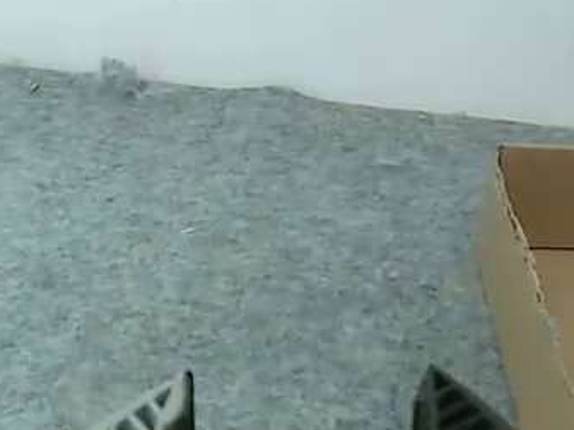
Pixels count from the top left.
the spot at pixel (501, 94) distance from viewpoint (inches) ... 22.8
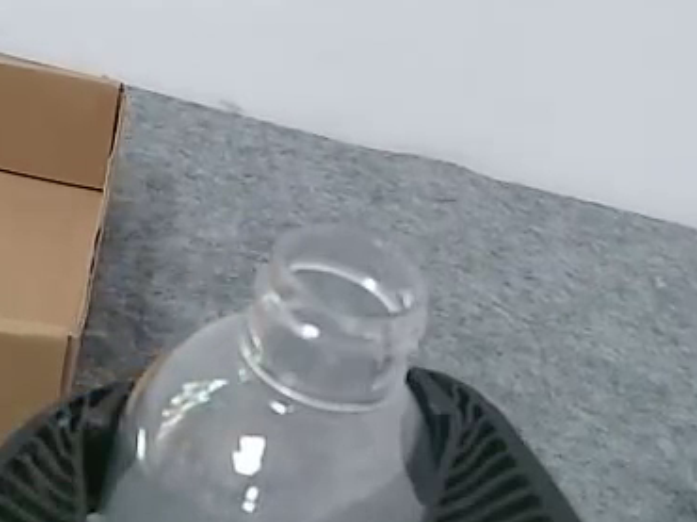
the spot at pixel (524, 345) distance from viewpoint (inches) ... 16.6
